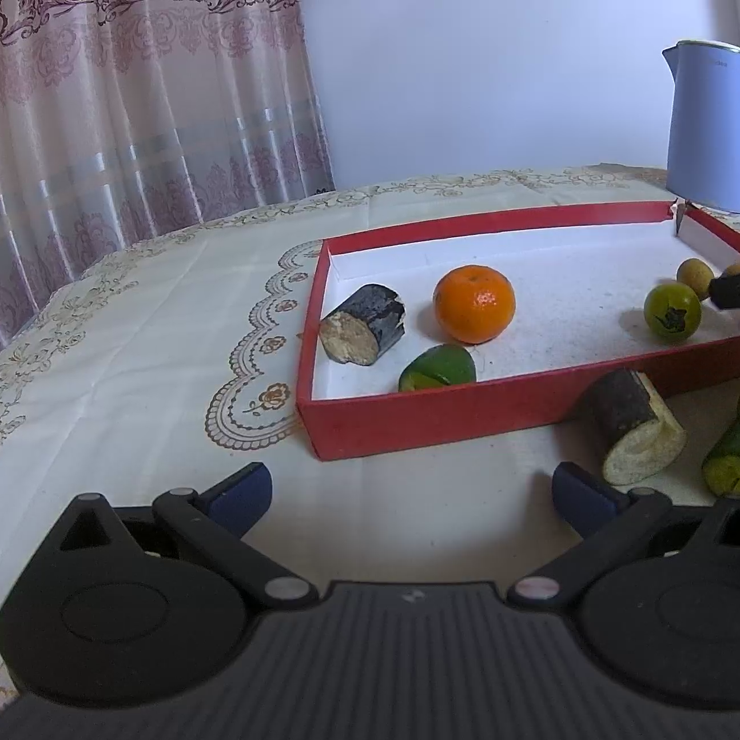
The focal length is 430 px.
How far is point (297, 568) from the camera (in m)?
0.133
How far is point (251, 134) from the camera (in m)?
0.974
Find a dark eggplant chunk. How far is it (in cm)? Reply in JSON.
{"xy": [356, 334], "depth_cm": 21.0}
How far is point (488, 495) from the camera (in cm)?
15.1
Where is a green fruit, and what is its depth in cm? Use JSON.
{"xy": [671, 305], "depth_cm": 19.5}
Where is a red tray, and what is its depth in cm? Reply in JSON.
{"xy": [350, 419], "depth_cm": 15.9}
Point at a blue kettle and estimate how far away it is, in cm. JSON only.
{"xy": [718, 161], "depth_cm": 39.0}
